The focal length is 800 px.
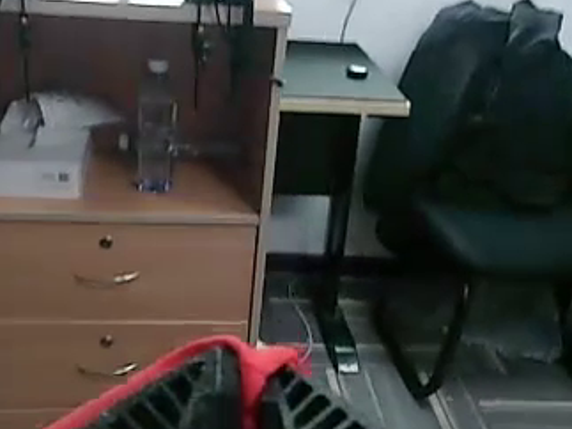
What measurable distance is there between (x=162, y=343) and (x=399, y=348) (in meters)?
0.81

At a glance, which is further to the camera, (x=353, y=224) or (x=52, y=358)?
(x=353, y=224)

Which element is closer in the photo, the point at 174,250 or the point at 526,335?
the point at 174,250

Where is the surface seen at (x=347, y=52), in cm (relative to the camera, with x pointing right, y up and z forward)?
(17.2, 44.9, 224.4)

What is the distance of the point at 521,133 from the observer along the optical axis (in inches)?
83.18

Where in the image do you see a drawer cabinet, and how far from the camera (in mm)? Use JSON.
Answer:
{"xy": [101, 302], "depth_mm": 1484}

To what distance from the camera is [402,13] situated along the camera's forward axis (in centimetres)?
227.2

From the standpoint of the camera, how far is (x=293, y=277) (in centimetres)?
250.2

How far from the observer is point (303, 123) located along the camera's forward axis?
2068 mm

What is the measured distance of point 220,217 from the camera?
4.744 ft

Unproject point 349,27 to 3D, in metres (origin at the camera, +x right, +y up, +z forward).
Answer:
(0.179, 0.524, 2.277)

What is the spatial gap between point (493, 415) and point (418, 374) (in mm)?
214

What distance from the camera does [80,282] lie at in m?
1.46

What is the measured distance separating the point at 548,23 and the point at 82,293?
1397 millimetres

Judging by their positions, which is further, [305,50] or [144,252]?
[305,50]

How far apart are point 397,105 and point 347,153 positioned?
32.9 cm

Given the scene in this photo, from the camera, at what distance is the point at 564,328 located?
86.78 inches

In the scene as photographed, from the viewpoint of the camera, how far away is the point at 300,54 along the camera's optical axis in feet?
7.18

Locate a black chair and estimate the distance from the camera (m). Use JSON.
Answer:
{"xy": [507, 218], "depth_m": 2.029}
